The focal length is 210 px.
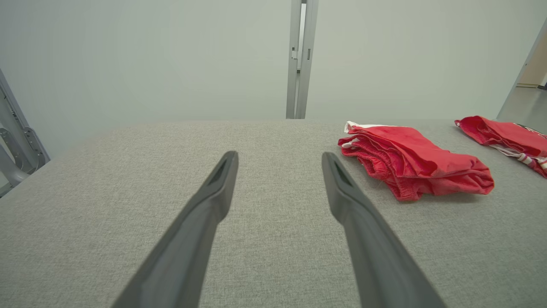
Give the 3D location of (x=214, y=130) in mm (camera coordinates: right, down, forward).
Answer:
(-124, -34, 439)

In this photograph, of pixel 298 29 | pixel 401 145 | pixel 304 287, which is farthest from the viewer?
pixel 298 29

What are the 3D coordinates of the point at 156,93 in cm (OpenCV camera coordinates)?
(-42.3, -19.2, 74.9)

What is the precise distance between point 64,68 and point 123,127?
1.618ft

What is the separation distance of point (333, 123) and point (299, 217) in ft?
0.977

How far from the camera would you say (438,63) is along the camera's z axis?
2.548ft

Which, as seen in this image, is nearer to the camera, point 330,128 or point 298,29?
point 330,128

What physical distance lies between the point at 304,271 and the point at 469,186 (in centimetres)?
23.9

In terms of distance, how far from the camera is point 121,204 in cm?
25.4

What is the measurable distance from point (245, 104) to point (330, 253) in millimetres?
670

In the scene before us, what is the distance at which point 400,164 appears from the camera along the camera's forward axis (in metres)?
0.256

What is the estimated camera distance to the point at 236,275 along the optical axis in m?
0.191

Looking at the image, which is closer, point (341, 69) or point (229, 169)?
point (229, 169)

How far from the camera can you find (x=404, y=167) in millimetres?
245

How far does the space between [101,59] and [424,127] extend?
0.985 metres

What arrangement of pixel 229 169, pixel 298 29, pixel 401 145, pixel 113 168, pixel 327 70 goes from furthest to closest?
pixel 327 70
pixel 298 29
pixel 113 168
pixel 401 145
pixel 229 169

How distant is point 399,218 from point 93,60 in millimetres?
945

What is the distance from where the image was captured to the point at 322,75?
2.505 feet

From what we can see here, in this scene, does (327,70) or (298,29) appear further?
(327,70)

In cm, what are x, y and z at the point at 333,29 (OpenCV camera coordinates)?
(20.2, -39.1, 69.2)

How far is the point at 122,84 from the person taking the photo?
0.722 metres

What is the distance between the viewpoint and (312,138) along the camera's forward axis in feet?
1.328

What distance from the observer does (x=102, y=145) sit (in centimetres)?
38.6
